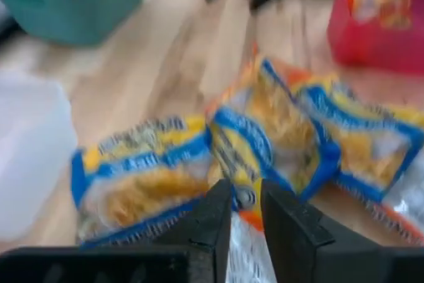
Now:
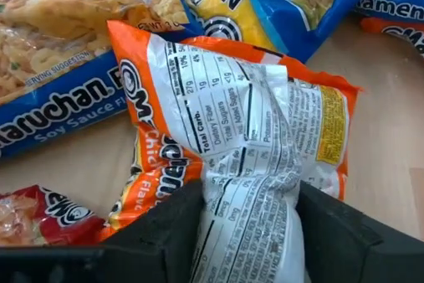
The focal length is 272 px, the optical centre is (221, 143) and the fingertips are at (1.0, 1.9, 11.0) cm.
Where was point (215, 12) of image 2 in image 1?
[243, 183]
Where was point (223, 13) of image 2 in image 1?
[247, 184]
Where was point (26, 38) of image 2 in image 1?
[145, 195]
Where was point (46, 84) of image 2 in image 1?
[149, 218]
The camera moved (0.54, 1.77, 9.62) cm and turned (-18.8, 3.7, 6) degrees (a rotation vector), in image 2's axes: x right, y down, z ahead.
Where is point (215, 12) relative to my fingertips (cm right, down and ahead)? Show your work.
Match in image 1: (243, 183)
Lens distortion: small
With the camera's turn undone = (243, 183) rotated by (18.8, -3.7, -6) degrees = (225, 91)
Shift in y = 91 − 12 = 79 px
Pixels from centre = 91 − 143 = -52 px
Depth = (focal length × move down − pixels from centre × move ahead) / shift = (272 × 1.77 − (-52) × 9.62) / 79 = (481.44 − (-500.24)) / 79 = 981.68 / 79 = 12.4 cm
Right of the camera = (x − centre x) × depth / focal length = (215 − 221) × 12.4 / 272 = -0.3 cm
Down from the camera = (y − centre y) × depth / focal length = (12 − 143) × 12.4 / 272 = -6.0 cm
From the fingertips = (right, down, depth) − fingertips = (-0.3, -6.0, 12.4) − (1.0, 1.9, 11.0) = (-1.3, -7.9, 1.4) cm
Between the fingers? no
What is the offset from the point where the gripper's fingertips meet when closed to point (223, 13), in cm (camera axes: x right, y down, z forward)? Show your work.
Match in image 1: (247, 184)
Lens distortion: small
With the camera's turn undone = (247, 184) rotated by (18.8, -3.7, -6) degrees = (229, 92)
Shift in y = 92 − 13 = 79 px
Pixels from centre = 92 − 143 = -51 px
Depth = (focal length × move down − pixels from centre × move ahead) / shift = (272 × 1.77 − (-51) × 9.62) / 79 = (481.44 − (-490.62)) / 79 = 972.06 / 79 = 12.3 cm
Right of the camera = (x − centre x) × depth / focal length = (223 − 221) × 12.3 / 272 = 0.1 cm
Down from the camera = (y − centre y) × depth / focal length = (13 − 143) × 12.3 / 272 = -5.9 cm
From the fingertips = (right, down, depth) − fingertips = (0.1, -5.9, 12.3) − (1.0, 1.9, 11.0) = (-0.9, -7.8, 1.3) cm
Between the fingers? no
